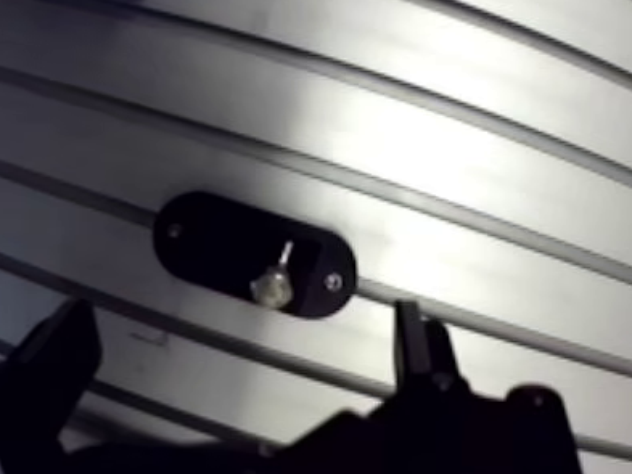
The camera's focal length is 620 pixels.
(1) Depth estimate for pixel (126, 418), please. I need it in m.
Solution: ~0.325 m
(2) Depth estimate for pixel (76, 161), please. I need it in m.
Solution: ~0.307 m
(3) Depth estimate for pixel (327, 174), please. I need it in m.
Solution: ~0.309 m
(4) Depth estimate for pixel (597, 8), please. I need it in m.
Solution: ~0.287 m
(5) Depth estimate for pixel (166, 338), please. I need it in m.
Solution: ~0.317 m
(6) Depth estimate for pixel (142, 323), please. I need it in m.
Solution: ~0.317 m
